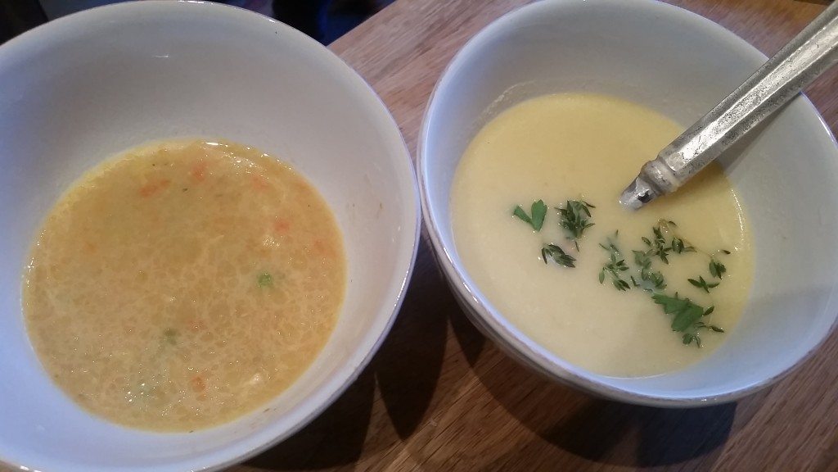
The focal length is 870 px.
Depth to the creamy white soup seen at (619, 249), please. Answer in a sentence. The camera sees the creamy white soup seen at (619, 249) at a depth of 28.4 centimetres.
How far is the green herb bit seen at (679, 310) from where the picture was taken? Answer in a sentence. The green herb bit seen at (679, 310) sits 27.1 centimetres from the camera.
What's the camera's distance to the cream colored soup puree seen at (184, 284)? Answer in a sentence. The range from the camera to the cream colored soup puree seen at (184, 284) is 27.4 centimetres.
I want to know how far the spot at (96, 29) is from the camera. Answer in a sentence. The distance from the camera to the spot at (96, 29) is 26.8 centimetres.
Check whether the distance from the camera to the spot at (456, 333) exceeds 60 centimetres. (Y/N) N
